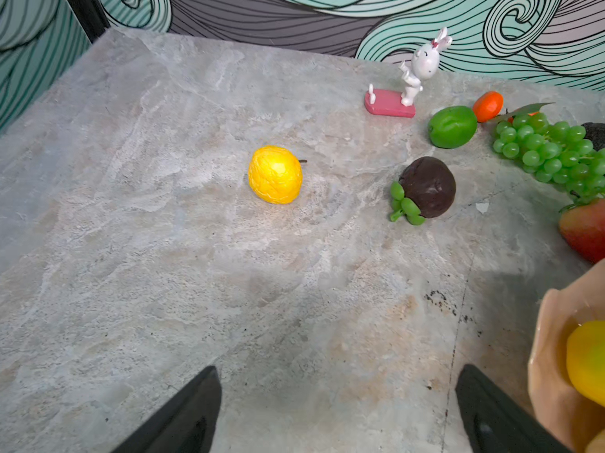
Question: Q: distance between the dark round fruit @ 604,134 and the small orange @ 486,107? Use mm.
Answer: About 148 mm.

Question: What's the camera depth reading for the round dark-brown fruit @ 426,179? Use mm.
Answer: The camera is 259 mm from the round dark-brown fruit @ 426,179.

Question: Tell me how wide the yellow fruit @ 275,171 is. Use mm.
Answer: Roughly 53 mm.

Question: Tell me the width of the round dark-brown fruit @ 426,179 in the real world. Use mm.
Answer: Around 56 mm, I'd say.

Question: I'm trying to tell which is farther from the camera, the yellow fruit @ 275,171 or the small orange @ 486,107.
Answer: It's the small orange.

